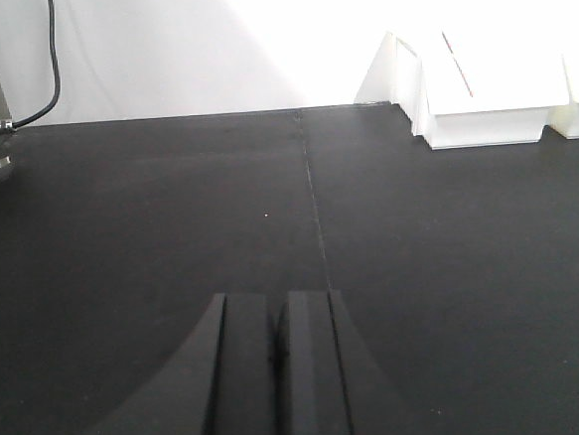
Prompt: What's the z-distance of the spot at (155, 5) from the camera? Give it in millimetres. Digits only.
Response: 701

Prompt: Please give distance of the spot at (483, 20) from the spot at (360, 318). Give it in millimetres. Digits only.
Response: 587

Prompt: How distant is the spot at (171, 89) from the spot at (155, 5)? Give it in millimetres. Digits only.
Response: 122

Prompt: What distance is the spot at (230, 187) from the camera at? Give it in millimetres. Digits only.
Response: 551

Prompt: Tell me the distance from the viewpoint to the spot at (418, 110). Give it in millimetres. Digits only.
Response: 614

